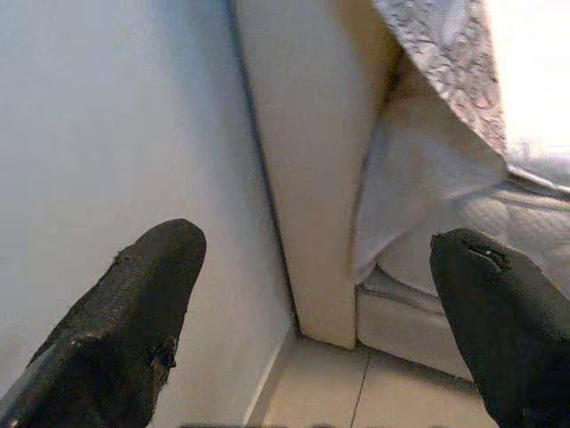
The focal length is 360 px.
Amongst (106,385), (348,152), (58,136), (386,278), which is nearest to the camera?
(106,385)

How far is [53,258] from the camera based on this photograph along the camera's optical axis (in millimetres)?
265

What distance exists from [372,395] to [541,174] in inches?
23.19

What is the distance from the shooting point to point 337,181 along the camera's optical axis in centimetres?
48.8

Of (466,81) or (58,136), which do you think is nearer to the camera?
(58,136)

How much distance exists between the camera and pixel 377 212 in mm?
504

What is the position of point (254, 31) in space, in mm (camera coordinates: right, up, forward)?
(-36, 201, 394)

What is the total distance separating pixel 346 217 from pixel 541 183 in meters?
0.24

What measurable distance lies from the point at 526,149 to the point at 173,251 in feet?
1.51

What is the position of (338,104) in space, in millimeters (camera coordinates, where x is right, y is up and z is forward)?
(58, 125, 410)

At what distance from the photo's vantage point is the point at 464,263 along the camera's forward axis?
8.3 cm

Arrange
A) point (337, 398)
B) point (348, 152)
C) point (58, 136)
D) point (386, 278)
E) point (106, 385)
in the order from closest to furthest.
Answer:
point (106, 385) → point (58, 136) → point (348, 152) → point (386, 278) → point (337, 398)

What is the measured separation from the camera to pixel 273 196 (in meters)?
0.57

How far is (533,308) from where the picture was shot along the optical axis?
0.06 metres

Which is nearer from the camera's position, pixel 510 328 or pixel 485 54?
pixel 510 328

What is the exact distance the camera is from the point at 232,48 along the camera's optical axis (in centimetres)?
41.0

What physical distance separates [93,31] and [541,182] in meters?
0.47

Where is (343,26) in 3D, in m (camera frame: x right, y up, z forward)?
(0.054, 0.184, 0.351)

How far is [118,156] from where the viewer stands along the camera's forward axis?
0.991 feet

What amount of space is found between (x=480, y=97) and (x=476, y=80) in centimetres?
1.6

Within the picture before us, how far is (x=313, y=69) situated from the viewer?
0.39 metres

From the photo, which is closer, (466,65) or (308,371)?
(466,65)

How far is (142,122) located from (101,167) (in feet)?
0.19
